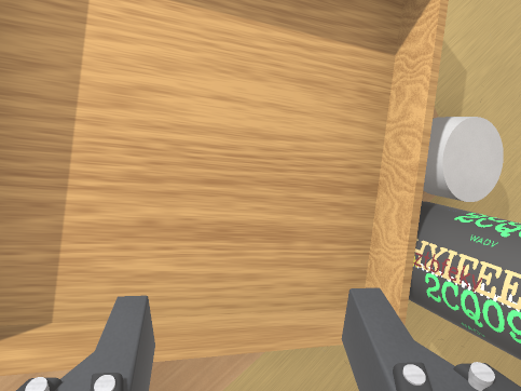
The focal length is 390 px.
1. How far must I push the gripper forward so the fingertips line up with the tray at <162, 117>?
127 mm
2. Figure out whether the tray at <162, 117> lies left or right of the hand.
Left
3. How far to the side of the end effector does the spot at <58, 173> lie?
93 mm left
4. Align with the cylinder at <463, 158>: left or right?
Right
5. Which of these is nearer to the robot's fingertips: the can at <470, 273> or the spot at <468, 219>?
The can at <470, 273>
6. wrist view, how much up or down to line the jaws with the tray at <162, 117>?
14 mm up
